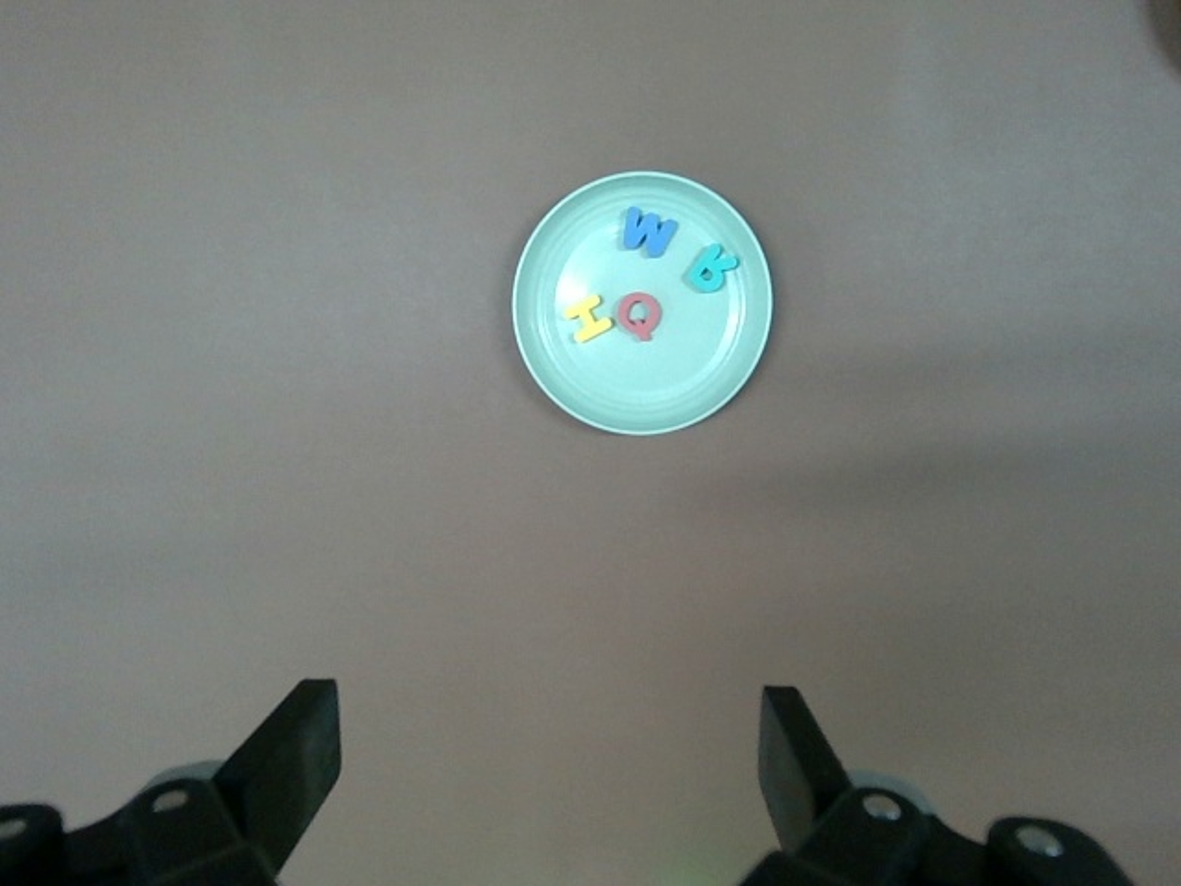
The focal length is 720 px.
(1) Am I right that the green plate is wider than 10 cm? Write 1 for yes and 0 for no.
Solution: 1
